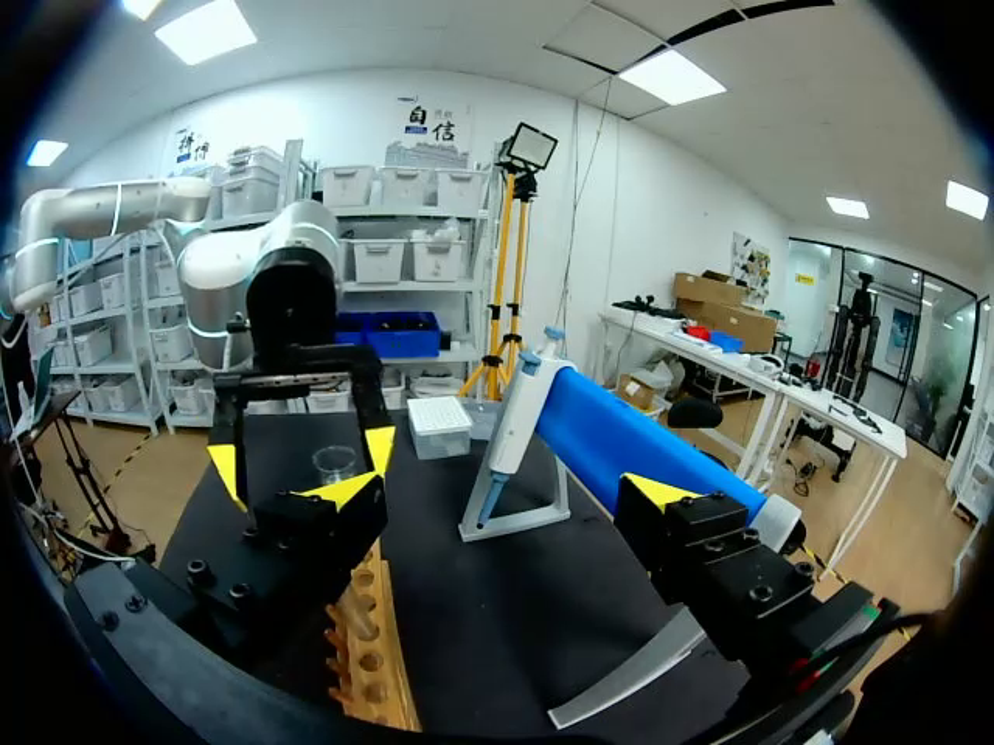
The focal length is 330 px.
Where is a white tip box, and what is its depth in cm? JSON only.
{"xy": [438, 424], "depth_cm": 57.5}
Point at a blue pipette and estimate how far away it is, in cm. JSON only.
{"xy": [516, 422], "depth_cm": 29.0}
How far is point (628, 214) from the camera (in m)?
2.597
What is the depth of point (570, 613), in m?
0.289
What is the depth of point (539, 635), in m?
0.261
